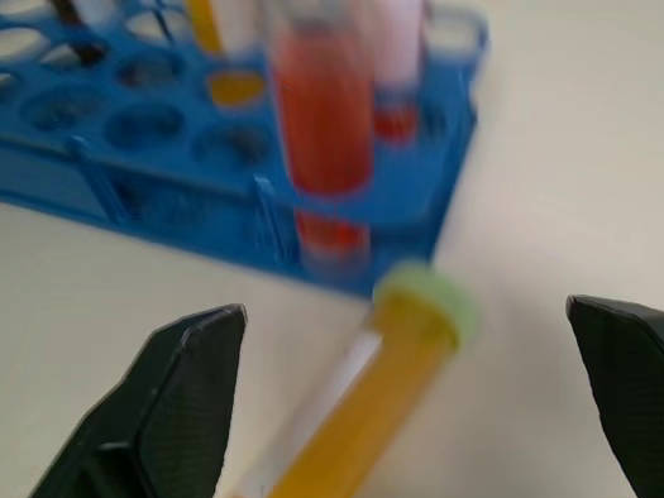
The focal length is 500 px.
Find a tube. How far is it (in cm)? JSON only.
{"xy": [356, 411], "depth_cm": 13.5}
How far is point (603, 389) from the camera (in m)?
0.091
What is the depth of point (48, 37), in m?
0.207
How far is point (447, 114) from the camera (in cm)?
17.6
